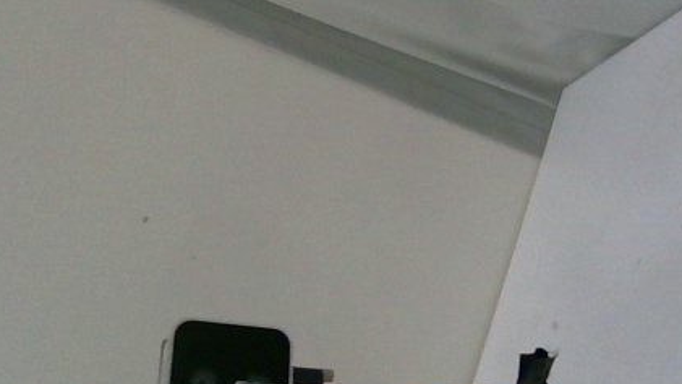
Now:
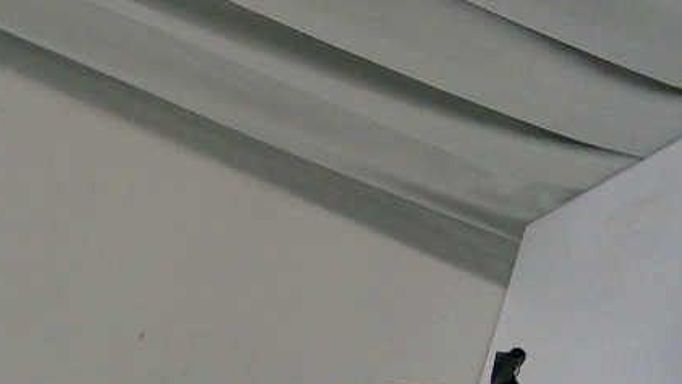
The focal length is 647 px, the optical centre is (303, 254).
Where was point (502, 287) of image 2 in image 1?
[536, 158]
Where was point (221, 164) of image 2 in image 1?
[221, 28]
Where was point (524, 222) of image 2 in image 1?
[561, 84]
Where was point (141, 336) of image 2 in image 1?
[145, 220]
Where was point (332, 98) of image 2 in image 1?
out of view
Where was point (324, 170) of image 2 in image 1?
[337, 32]
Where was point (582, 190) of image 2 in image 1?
[631, 38]
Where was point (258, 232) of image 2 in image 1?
[266, 103]
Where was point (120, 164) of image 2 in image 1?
[110, 32]
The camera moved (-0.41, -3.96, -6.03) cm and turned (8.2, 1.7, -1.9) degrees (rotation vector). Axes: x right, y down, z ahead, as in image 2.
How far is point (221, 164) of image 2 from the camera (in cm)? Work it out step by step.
In image 1: (221, 28)
Lens distortion: small
With the camera's turn undone = (221, 28) rotated by (-8.2, -1.7, 1.9) degrees = (211, 124)
Parallax in y = 124 - 164 = -40 px
Pixels from centre = 124 - 254 = -130 px
Depth = (focal length × move down - pixels from centre × move ahead) / parallax = (647 × (-3.96) - (-130) × (-6.03)) / (-40) = (-2562.12 - 783.9) / (-40) = -3346.02 / (-40) = 83.7 cm
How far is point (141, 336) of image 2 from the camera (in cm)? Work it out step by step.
In image 1: (145, 220)
Lens distortion: small
With the camera's turn undone = (145, 220) rotated by (-8.2, -1.7, 1.9) degrees = (124, 307)
Parallax in y = 307 - 336 = -29 px
Pixels from centre = 307 - 254 = 53 px
Depth = (focal length × move down - pixels from centre × move ahead) / parallax = (647 × (-3.96) - 53 × (-6.03)) / (-29) = (-2562.12 - (-319.59)) / (-29) = -2242.53 / (-29) = 77.3 cm
